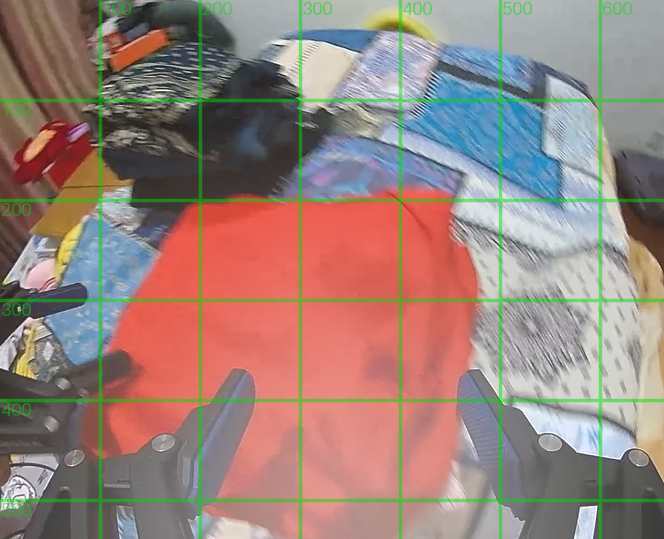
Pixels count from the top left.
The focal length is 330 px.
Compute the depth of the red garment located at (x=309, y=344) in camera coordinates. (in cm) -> Roughly 17.9 cm.
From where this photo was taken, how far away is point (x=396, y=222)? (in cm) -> 20.2 cm.
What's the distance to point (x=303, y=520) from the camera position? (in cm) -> That's 12.1 cm.
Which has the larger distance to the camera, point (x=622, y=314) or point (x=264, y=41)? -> point (x=264, y=41)
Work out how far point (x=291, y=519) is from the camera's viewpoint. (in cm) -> About 12.2 cm.
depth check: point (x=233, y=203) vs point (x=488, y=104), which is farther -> Point (x=488, y=104) is farther.
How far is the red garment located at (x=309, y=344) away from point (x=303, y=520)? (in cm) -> 9.4 cm or so.
